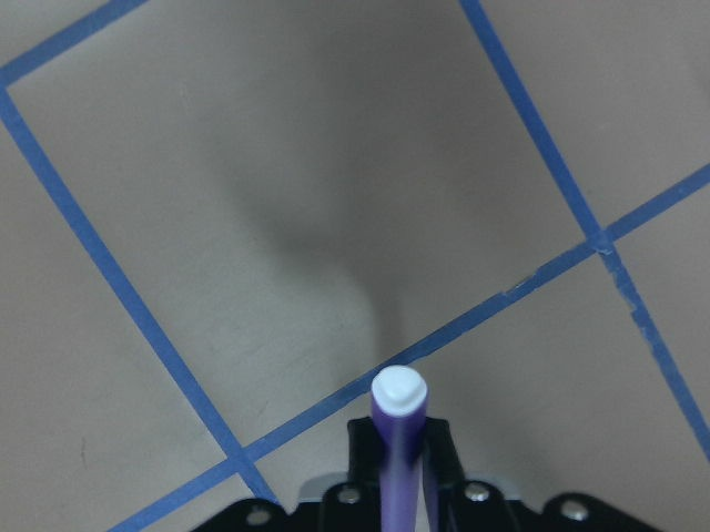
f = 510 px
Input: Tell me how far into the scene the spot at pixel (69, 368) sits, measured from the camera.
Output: approx. 28.0 centimetres
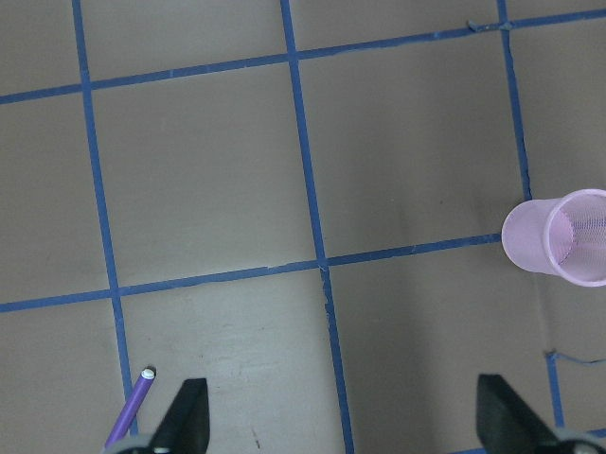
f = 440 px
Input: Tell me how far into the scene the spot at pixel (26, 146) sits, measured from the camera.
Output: approx. 50.2 centimetres
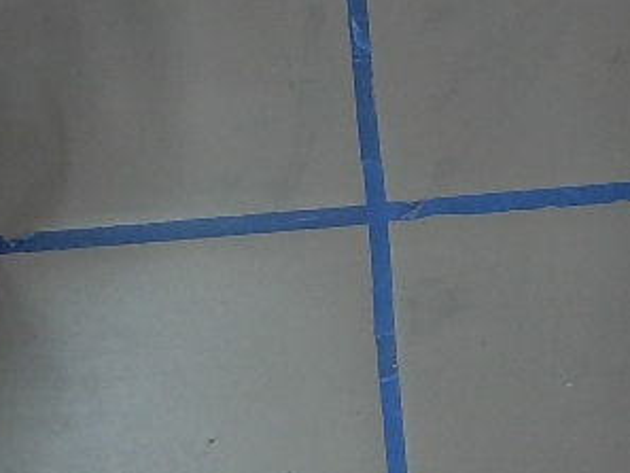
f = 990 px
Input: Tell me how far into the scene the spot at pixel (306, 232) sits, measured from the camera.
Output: approx. 49.5 centimetres
